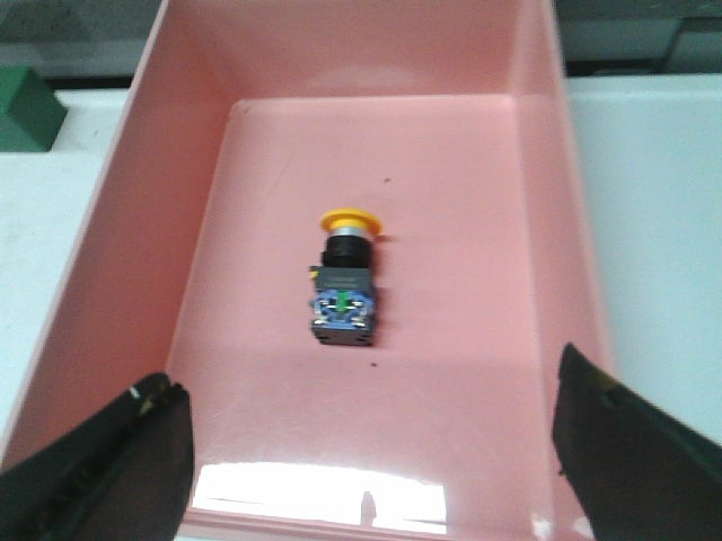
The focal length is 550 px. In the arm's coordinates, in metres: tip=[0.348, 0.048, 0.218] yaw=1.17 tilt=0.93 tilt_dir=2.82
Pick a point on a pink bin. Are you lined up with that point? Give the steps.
Pink bin: at (542, 203)
Going straight down, the gripper lands at: (419, 529)
Offset right in the picture ≈ 0.084 m
Offset up in the picture ≈ 0.159 m
Picture right, in the arm's axes = (cos(yaw), sin(yaw)) = (cos(1.17), sin(1.17)) = (0.390, 0.921)
Picture up, in the arm's axes = (-sin(yaw), cos(yaw)) = (-0.921, 0.390)
Move = offset right × picture right + offset up × picture up = 0.084 × (0.390, 0.921) + 0.159 × (-0.921, 0.390) = (-0.114, 0.139) m
New position = tip + move = (0.348, 0.048) + (-0.114, 0.139) = (0.234, 0.187) m
Distance to move = √((-0.114)² + 0.139²) = 0.180 m
Lined up (within 0.02 m)? 0.180 ≥ 0.02, so no
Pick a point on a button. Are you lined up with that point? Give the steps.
Button: at (344, 284)
Going straight down, the gripper lands at: (419, 529)
Offset right in the picture ≈ -0.032 m
Offset up in the picture ≈ 0.123 m
Picture right, in the arm's axes = (cos(yaw), sin(yaw)) = (cos(1.17), sin(1.17)) = (0.390, 0.921)
Picture up, in the arm's axes = (-sin(yaw), cos(yaw)) = (-0.921, 0.390)
Move = offset right × picture right + offset up × picture up = -0.032 × (0.390, 0.921) + 0.123 × (-0.921, 0.390) = (-0.126, 0.018) m
New position = tip + move = (0.348, 0.048) + (-0.126, 0.018) = (0.222, 0.066) m
Distance to move = √((-0.126)² + 0.018²) = 0.127 m
Lined up (within 0.02 m)? 0.127 ≥ 0.02, so no
